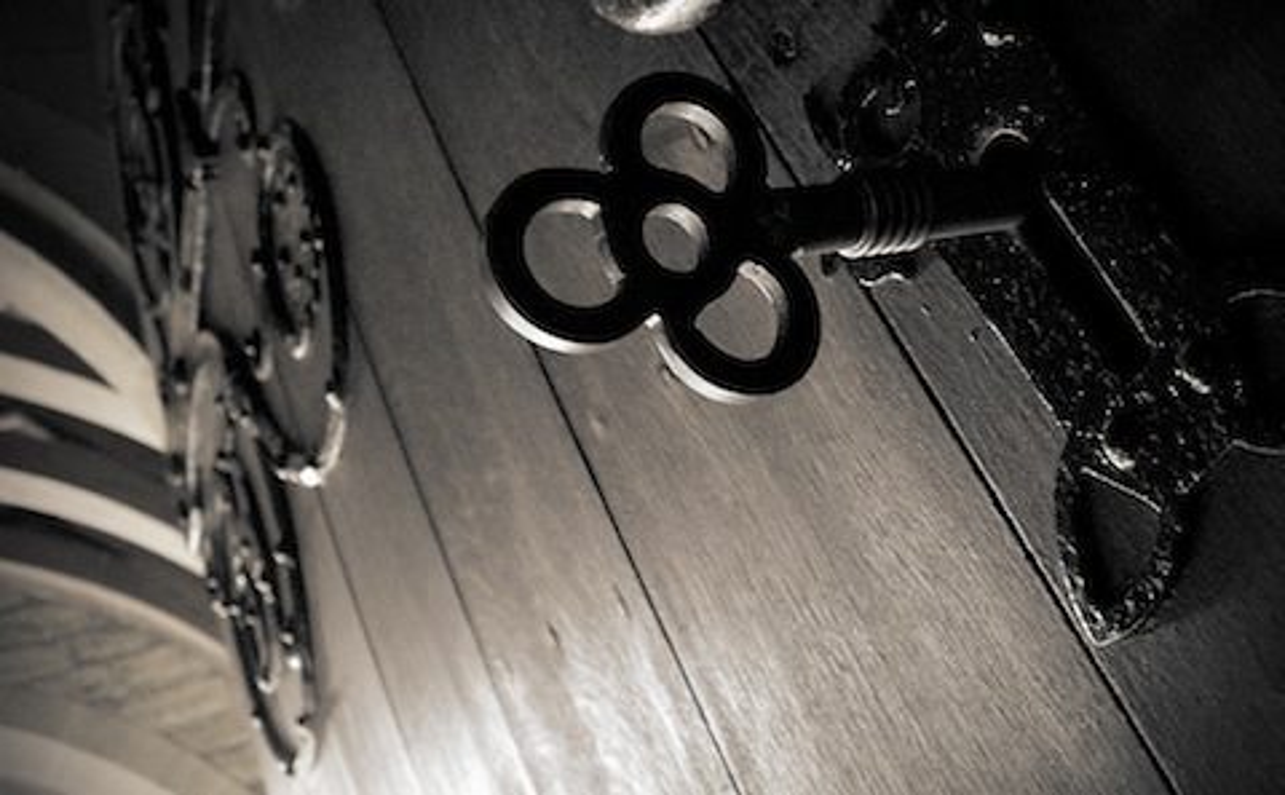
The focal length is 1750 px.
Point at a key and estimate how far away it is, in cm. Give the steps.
Position in the image: (729, 234)
Edge pixels: (493, 266), (1034, 196)
Span in pixels = sqrt((1034 - 493)^2 + (266 - 196)^2) = 546 px
True span ≈ 9.0 cm
Distance from the camera = focal length * true span / span in pixels = 1750 * 9.0 / 546 = 28.8 cm
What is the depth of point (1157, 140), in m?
0.31
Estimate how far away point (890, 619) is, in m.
0.36
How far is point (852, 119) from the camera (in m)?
0.35
